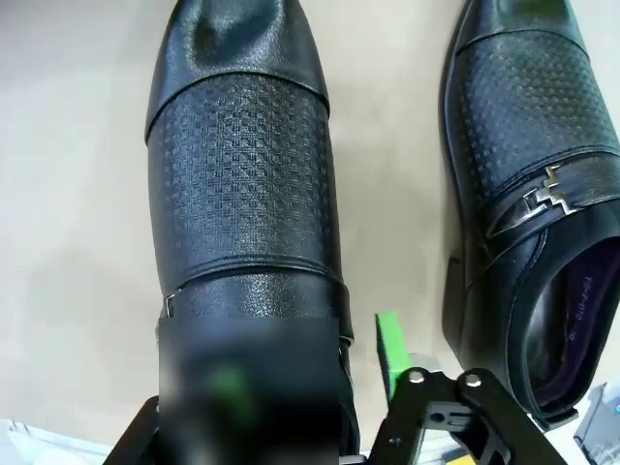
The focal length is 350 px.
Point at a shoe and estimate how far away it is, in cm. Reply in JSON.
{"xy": [242, 186], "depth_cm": 11.5}
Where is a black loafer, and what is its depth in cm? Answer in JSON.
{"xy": [533, 150], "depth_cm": 13.2}
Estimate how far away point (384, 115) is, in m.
0.176
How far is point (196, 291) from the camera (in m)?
0.109
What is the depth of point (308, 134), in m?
0.127
